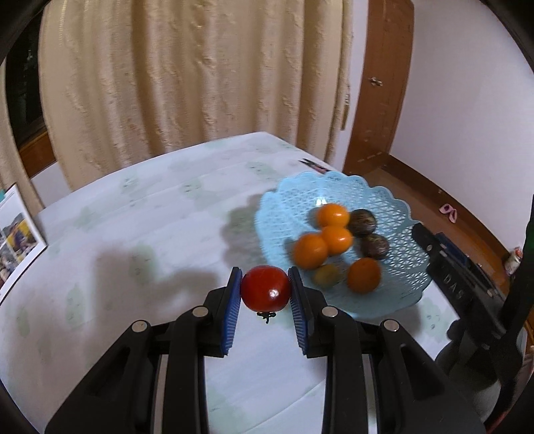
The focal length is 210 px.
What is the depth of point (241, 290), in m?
0.109
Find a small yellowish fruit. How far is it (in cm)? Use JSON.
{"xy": [327, 275], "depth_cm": 20.2}
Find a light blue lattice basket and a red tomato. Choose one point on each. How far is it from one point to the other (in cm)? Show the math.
Light blue lattice basket: pixel (394, 203), depth ≈ 25.2 cm
Red tomato: pixel (266, 287), depth ≈ 10.3 cm
Offset across the image ≈ 19.3 cm
Depth offset = 25.2 - 10.3 = 14.9 cm
Distance = √(offset across the image² + depth offset²) = √(19.3² + 14.9²) = 24.4 cm
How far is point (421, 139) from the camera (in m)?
1.616
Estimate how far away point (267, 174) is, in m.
0.377
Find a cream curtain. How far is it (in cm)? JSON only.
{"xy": [187, 83], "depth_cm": 51.1}
